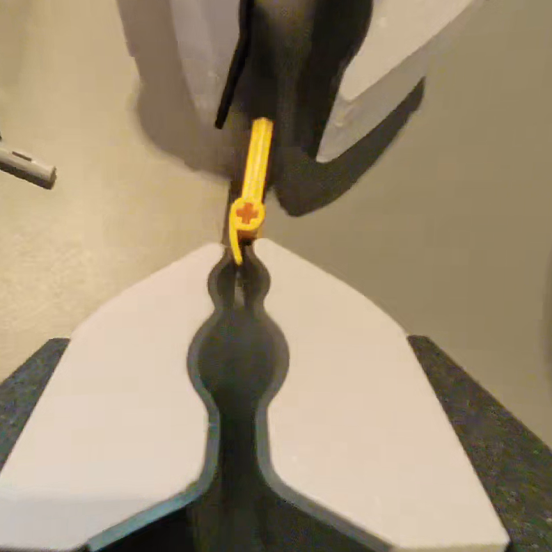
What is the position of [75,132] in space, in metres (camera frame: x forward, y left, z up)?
(0.148, 0.054, 0.039)

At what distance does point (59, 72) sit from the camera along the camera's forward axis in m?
0.150

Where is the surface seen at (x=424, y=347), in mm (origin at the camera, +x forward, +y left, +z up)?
(95, -24, -12)

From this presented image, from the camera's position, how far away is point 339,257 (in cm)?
16.9

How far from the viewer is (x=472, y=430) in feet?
0.261

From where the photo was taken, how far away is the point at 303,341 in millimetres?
95

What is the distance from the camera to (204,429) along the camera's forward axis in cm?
7.8

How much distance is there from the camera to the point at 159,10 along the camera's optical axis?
166 mm

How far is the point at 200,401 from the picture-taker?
0.082 meters

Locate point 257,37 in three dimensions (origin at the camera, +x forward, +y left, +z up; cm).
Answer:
(17.7, 0.7, 7.5)

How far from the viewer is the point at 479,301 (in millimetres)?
185

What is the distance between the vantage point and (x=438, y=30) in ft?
0.408
